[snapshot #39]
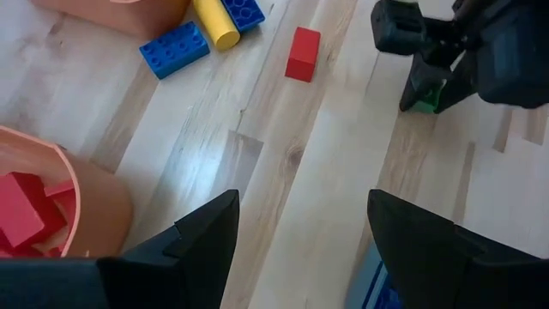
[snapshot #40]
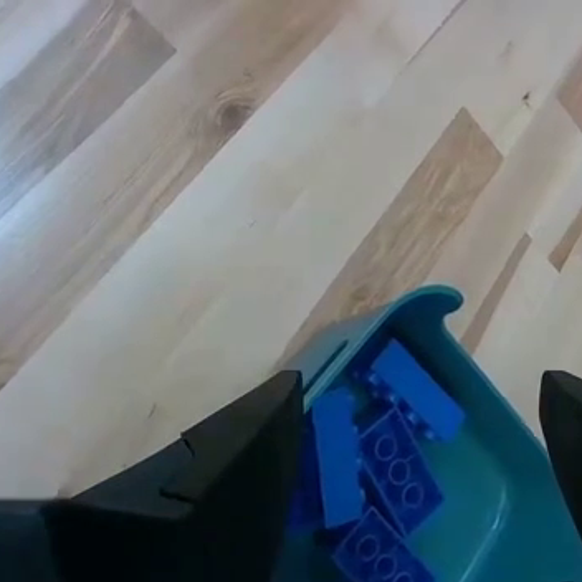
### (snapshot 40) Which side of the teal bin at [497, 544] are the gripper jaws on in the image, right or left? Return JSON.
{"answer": "left"}

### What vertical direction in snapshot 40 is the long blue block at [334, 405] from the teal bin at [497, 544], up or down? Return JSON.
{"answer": "up"}

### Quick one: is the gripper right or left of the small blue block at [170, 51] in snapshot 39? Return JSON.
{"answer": "right"}

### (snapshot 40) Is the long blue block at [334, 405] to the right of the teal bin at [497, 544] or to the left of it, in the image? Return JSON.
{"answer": "left"}

